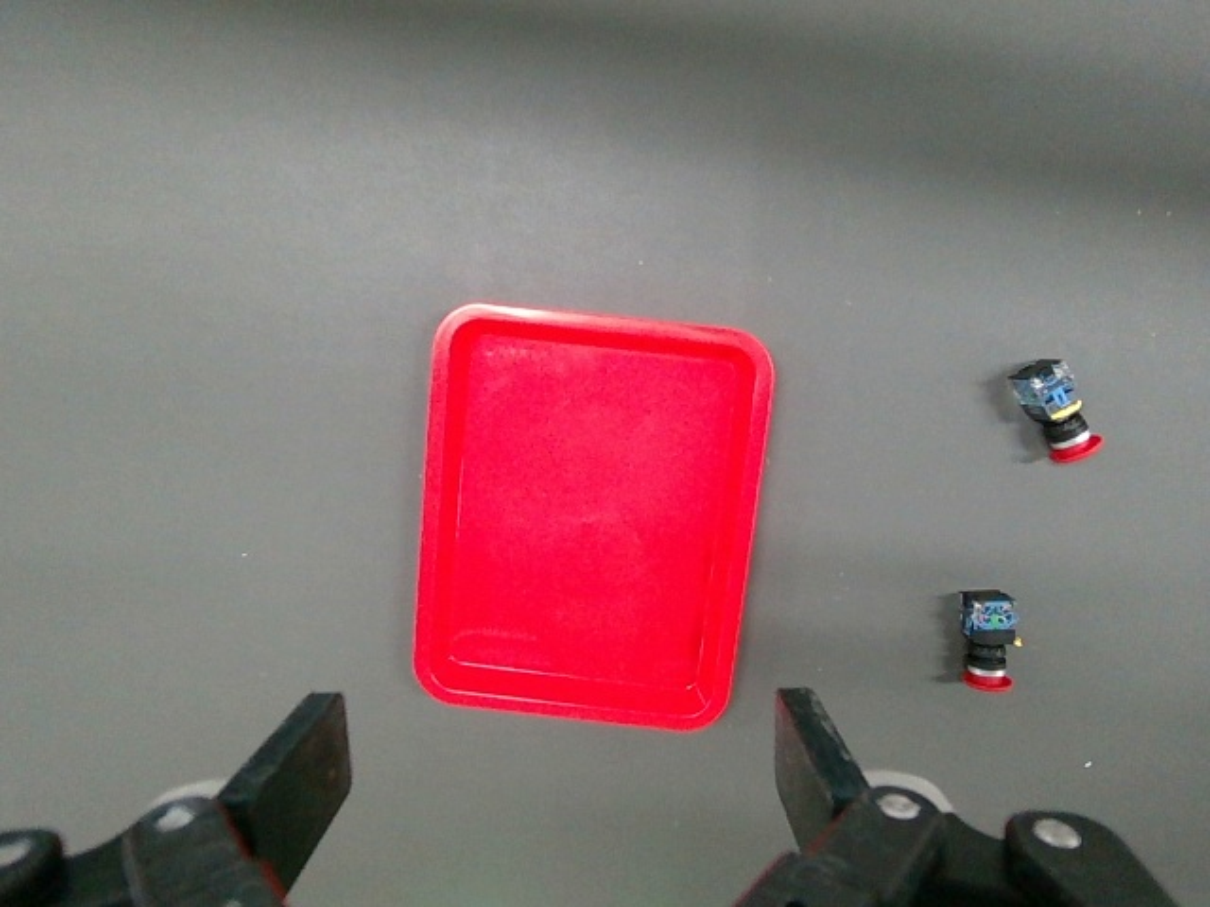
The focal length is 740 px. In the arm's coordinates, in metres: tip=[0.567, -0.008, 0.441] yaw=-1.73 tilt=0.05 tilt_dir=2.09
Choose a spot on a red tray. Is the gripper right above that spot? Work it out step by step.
Red tray: at (594, 462)
Going straight down, the gripper lands at: (621, 471)
Error right in the picture ≈ -0.022 m
Error up in the picture ≈ 0.009 m
Picture right, in the arm's axes = (cos(yaw), sin(yaw)) = (cos(-1.73), sin(-1.73)) = (-0.159, -0.987)
Picture up, in the arm's axes = (-sin(yaw), cos(yaw)) = (0.987, -0.159)
Move = error right × picture right + error up × picture up = -0.022 × (-0.159, -0.987) + 0.009 × (0.987, -0.159) = (0.012, 0.020) m
New position = tip + move = (0.567, -0.008) + (0.012, 0.020) = (0.579, 0.012) m
Distance to move = √(0.012² + 0.020²) = 0.023 m
Lined up (within 0.02 m)? 0.023 ≥ 0.02, so no
